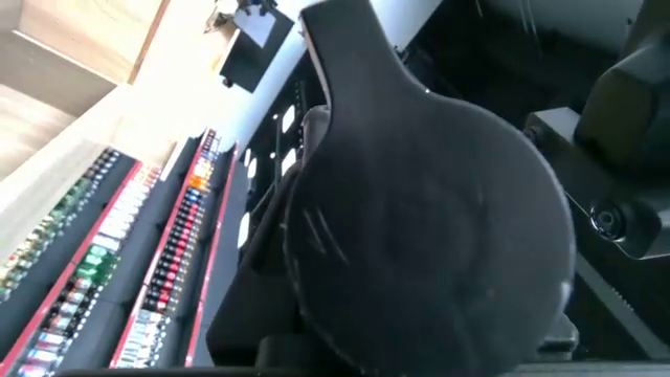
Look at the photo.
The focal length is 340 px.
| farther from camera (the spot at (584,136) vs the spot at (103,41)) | spot at (103,41) |
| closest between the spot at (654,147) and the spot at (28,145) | spot at (654,147) |
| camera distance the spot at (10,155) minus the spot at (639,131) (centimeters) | 56.8 |
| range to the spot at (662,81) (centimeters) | 13.6 |
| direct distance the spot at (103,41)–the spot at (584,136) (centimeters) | 101.6 |
